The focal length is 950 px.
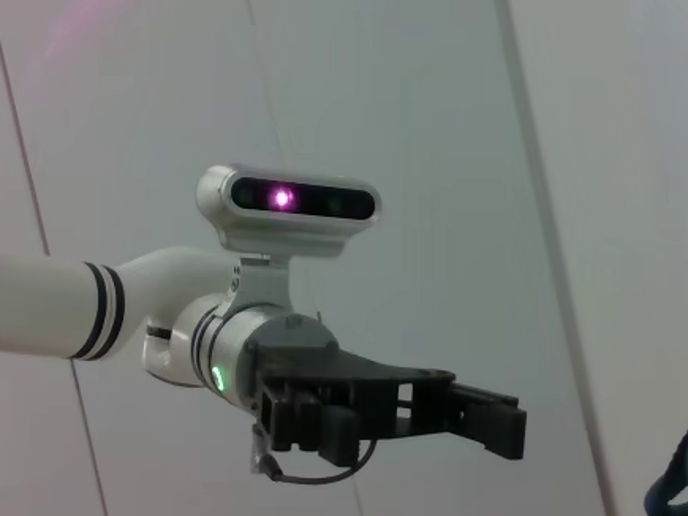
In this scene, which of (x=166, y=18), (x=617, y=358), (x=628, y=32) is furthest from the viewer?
(x=166, y=18)

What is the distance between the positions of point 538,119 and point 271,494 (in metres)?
0.631

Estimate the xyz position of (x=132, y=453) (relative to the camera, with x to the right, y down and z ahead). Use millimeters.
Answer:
(-290, 269, 1350)

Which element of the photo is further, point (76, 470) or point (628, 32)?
point (76, 470)

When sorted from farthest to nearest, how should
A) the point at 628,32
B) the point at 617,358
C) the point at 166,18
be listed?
the point at 166,18
the point at 617,358
the point at 628,32

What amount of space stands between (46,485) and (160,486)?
15.2 centimetres

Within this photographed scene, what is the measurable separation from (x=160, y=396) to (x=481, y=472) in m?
0.457

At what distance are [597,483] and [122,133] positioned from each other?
82.3 centimetres

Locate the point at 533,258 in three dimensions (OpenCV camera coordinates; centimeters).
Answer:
(26.6, 0.1, 132.6)

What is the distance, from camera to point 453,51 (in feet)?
4.441

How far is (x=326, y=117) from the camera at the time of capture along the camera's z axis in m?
1.363

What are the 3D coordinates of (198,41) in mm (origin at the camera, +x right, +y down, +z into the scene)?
(-206, -307, 1385)

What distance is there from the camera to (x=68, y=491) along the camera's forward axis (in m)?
1.345

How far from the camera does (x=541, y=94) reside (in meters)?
1.260

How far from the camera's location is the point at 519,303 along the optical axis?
132.5 cm

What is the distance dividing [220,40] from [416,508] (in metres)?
0.714

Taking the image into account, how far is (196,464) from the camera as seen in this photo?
1.343 metres

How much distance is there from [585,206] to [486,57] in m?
0.296

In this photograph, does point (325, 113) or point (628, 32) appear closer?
point (628, 32)

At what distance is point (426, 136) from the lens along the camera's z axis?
134.9 cm

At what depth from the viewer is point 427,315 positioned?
1334 mm

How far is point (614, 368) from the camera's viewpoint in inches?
46.88

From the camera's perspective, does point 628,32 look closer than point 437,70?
Yes
